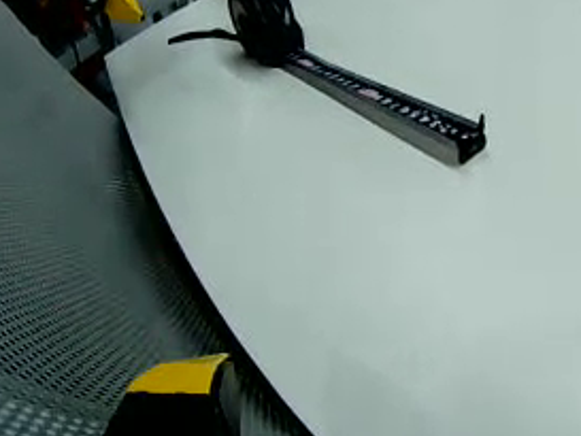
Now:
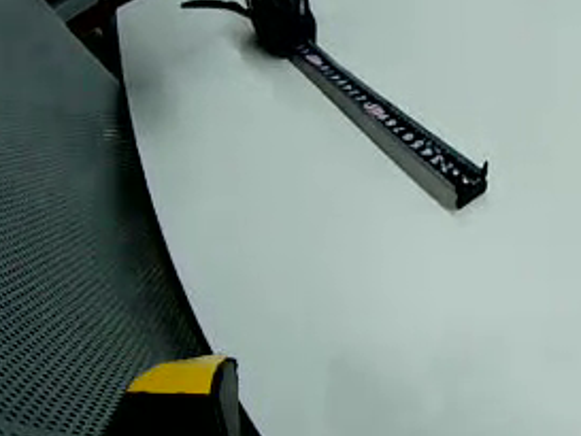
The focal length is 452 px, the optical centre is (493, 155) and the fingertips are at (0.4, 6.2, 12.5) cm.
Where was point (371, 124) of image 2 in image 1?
[367, 106]
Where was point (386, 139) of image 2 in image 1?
[383, 116]
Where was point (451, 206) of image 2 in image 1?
[454, 162]
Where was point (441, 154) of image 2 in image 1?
[438, 118]
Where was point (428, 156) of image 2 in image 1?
[426, 122]
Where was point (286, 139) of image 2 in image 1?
[286, 133]
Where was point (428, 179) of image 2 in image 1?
[428, 142]
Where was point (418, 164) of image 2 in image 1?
[416, 132]
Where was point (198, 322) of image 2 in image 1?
[218, 309]
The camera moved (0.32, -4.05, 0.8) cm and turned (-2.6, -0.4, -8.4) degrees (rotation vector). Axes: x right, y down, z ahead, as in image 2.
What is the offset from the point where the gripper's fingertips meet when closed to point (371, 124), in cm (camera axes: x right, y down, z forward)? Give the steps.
In image 1: (367, 106)
Lens distortion: small
With the camera's turn undone = (367, 106) rotated by (2.6, 0.4, 8.4) degrees = (380, 68)
Disparity in y = 68 - 124 = -56 px
Pixels from centre = 68 - 155 = -87 px
Depth = (focal length * move down - pixels from centre * move ahead) / disparity = (452 * (-4.05) - (-87) * 0.8) / (-56) = (-1830.6 - (-69.6)) / (-56) = -1761 / (-56) = 31.4 cm
Right of the camera ~ -8.7 cm
Down from the camera ~ -2.2 cm
From the fingertips = (right, down, depth) - fingertips = (-8.7, -2.2, 31.4) - (0.4, 6.2, 12.5) = (-9.1, -8.4, 18.9) cm
Would the fingertips close on that exact spot? no
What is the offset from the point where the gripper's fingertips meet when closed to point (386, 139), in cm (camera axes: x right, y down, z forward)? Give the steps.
In image 1: (383, 116)
Lens distortion: small
With the camera's turn undone = (383, 116) rotated by (2.6, 0.4, 8.4) degrees = (394, 80)
Disparity in y = 80 - 139 = -59 px
Pixels from centre = 80 - 155 = -75 px
Depth = (focal length * move down - pixels from centre * move ahead) / disparity = (452 * (-4.05) - (-75) * 0.8) / (-59) = (-1830.6 - (-60)) / (-59) = -1770.6 / (-59) = 30.0 cm
Right of the camera = (x - centre x) * depth / focal length = (386 - 493) * 30.0 / 452 = -7.1 cm
Down from the camera = (y - centre y) * depth / focal length = (139 - 155) * 30.0 / 452 = -1.1 cm
From the fingertips = (right, down, depth) - fingertips = (-7.1, -1.1, 30.0) - (0.4, 6.2, 12.5) = (-7.5, -7.3, 17.5) cm
Would the fingertips close on that exact spot? no
